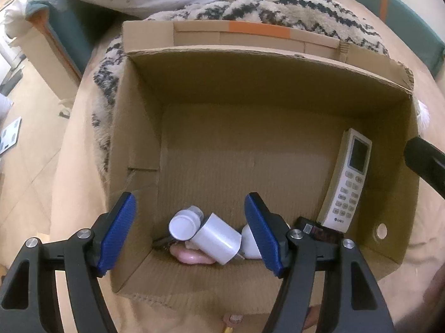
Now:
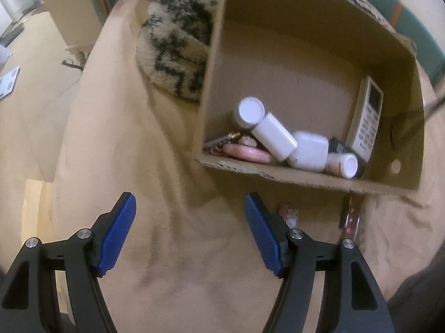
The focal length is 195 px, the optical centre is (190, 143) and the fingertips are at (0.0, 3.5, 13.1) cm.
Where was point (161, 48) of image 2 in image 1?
[106, 151]
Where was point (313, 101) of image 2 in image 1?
[273, 182]
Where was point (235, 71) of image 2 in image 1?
[177, 168]
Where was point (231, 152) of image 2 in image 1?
[174, 255]
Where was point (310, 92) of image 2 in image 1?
[270, 172]
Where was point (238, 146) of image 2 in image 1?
[180, 251]
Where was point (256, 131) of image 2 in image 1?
[194, 241]
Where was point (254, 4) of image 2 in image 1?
[186, 88]
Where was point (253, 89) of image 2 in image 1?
[198, 184]
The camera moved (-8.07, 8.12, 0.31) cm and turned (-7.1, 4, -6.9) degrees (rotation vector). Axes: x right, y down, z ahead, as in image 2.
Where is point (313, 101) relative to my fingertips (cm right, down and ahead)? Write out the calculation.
In image 1: (273, 182)
Lens distortion: too large to triangulate
Depth ≈ 20.5 cm
Right of the camera ≈ 15.4 cm
Down from the camera ≈ -5.2 cm
From the fingertips = (right, down, depth) - fingertips = (15.4, -5.2, 20.5) - (0.0, 3.5, 13.1) = (15.4, -8.7, 7.4) cm
If I closed now, would that point be between the fingertips? no
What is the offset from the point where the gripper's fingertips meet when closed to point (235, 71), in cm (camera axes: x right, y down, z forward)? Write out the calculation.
In image 1: (177, 168)
Lens distortion: small
With the camera's turn undone = (177, 168) rotated by (7.1, -4, 6.9) degrees = (162, 141)
Shift in x = 162 - 235 = -73 px
Pixels from centre = 162 - 190 = -28 px
Depth = (focal length × move right - pixels from centre × move ahead) / shift = (195 × (-8.07) - (-28) × 0.31) / (-73) = (-1573.65 - (-8.68)) / (-73) = -1564.97 / (-73) = 21.4 cm
Right of the camera ≈ 5.3 cm
Down from the camera ≈ -8.4 cm
From the fingertips = (right, down, depth) - fingertips = (5.3, -8.4, 21.4) - (0.0, 3.5, 13.1) = (5.3, -11.9, 8.3) cm
If I closed now, would that point be between the fingertips? no
